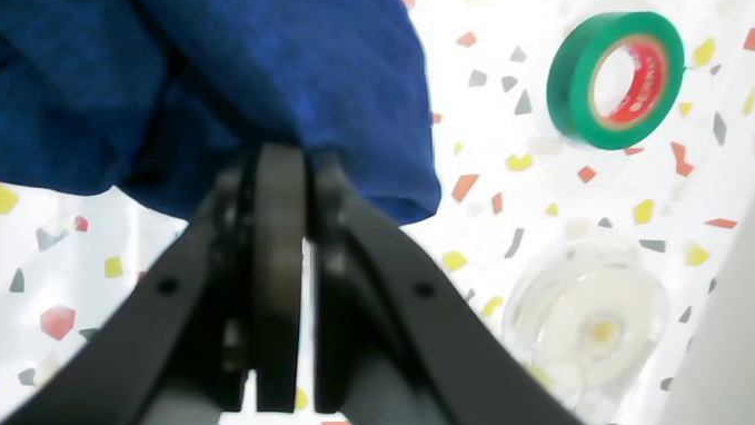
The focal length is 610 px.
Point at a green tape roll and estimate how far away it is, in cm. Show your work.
Position in the image: (609, 128)
Opposite edges: (616, 12), (616, 148)
Span in pixels = 148 - 12 = 136 px
Real span: about 5.4 cm
Distance from the camera = focal length * real span / span in pixels = 610 * 5.4 / 136 = 24.2 cm
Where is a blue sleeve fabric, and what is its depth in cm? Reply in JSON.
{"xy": [56, 13], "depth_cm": 17.3}
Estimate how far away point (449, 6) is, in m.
0.224
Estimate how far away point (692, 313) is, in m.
0.317
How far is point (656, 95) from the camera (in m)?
0.251
